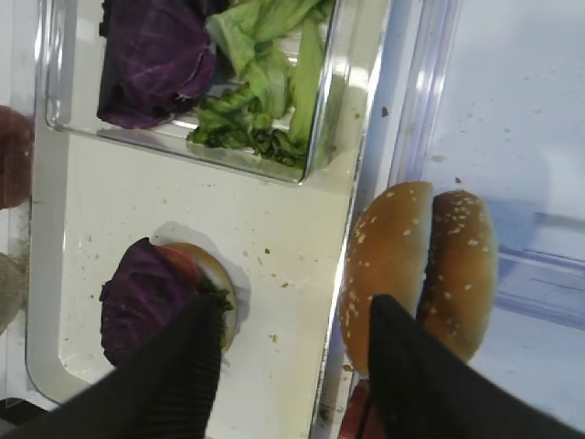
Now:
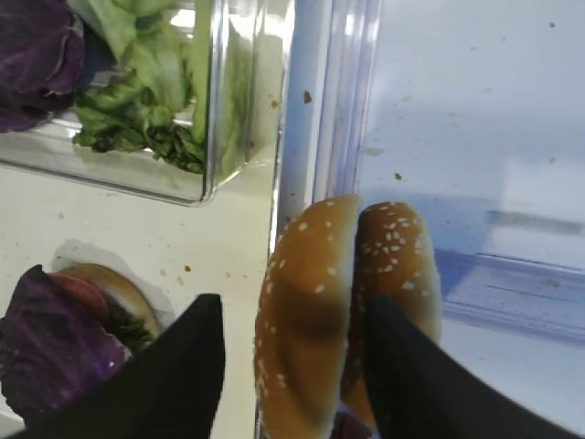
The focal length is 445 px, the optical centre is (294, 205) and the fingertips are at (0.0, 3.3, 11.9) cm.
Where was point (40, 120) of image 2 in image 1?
[162, 120]
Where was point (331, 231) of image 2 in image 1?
[414, 196]
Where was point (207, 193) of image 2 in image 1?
[305, 177]
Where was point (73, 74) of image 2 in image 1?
[202, 82]
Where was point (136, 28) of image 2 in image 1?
[255, 51]
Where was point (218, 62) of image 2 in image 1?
[325, 76]
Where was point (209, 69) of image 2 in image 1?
[319, 80]
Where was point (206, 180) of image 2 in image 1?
[306, 166]
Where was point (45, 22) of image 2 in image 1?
[185, 41]
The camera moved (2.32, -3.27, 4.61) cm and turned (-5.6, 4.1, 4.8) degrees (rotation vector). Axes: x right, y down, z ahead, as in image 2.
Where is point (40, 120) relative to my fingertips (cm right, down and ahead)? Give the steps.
Same point in image 1: (162, 120)
Lens distortion: small
Without the rotation = (162, 120) rotated by (5.6, -4.1, -4.8) degrees = (114, 85)
Shift in x = 114 − 40 = 74 px
Pixels from centre = 114 − 294 = -180 px
Depth = (focal length × move right − pixels from centre × move ahead) / shift = (445 × 2.32 − (-180) × 4.61) / 74 = (1032.4 − (-829.8)) / 74 = 1862.2 / 74 = 25.2 cm
Right of the camera = (x − centre x) × depth / focal length = (40 − 294) × 25.2 / 445 = -14.4 cm
Down from the camera = (y − centre y) × depth / focal length = (120 − 205) × 25.2 / 445 = -4.8 cm
Offset = (right, down, depth) − fingertips = (-14.4, -4.8, 25.2) − (0.0, 3.3, 11.9) = (-14.4, -8.1, 13.3) cm
Between the fingers? no
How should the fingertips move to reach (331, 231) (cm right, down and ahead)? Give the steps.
Same point in image 1: (414, 196)
Lens distortion: small
Without the rotation = (414, 196) rotated by (5.6, -4.1, -4.8) degrees = (378, 144)
Shift in y = 144 − 231 = -87 px
Pixels from centre = 144 − 205 = -61 px
Depth = (focal length × move down − pixels from centre × move ahead) / shift = (445 × (-3.27) − (-61) × 4.61) / (-87) = (-1455.15 − (-281.21)) / (-87) = -1173.94 / (-87) = 13.5 cm
Right of the camera = (x − centre x) × depth / focal length = (331 − 294) × 13.5 / 445 = 1.1 cm
Down from the camera = (y − centre y) × depth / focal length = (231 − 205) × 13.5 / 445 = 0.8 cm
Offset = (right, down, depth) − fingertips = (1.1, 0.8, 13.5) − (0.0, 3.3, 11.9) = (1.1, -2.5, 1.6) cm
Between the fingers? no
